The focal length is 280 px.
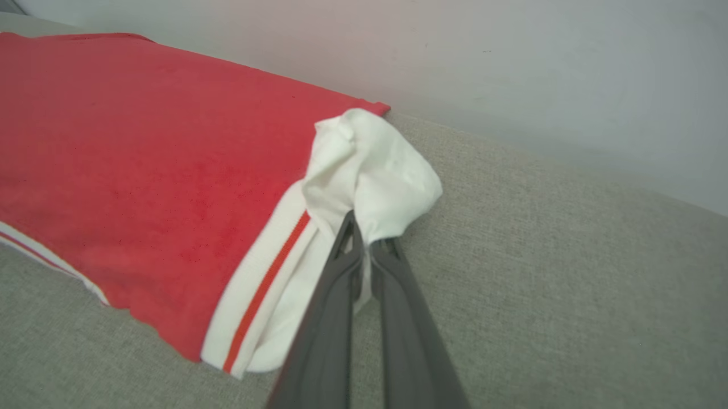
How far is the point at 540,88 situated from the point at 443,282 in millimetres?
318

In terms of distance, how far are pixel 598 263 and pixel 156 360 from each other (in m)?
0.266

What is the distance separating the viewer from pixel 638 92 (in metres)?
0.306

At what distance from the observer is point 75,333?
0.133 metres

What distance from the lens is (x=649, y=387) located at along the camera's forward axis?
14.4 cm

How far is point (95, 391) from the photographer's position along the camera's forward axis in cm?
12.2

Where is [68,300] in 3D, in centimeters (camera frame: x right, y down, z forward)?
(-15.8, 5.3, 14.0)

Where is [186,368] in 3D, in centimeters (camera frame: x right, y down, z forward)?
(-8.5, 8.1, 13.0)

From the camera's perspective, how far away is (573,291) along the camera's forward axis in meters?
0.168

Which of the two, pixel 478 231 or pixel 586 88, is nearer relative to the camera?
pixel 478 231

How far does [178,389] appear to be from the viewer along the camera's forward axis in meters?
0.126

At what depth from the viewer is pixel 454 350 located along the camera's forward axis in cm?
14.4

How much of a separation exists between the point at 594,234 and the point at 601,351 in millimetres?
81

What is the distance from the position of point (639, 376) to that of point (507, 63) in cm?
32.8

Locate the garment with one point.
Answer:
(142, 142)

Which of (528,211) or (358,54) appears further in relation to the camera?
(358,54)

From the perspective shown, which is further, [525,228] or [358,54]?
[358,54]

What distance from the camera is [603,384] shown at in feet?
0.470
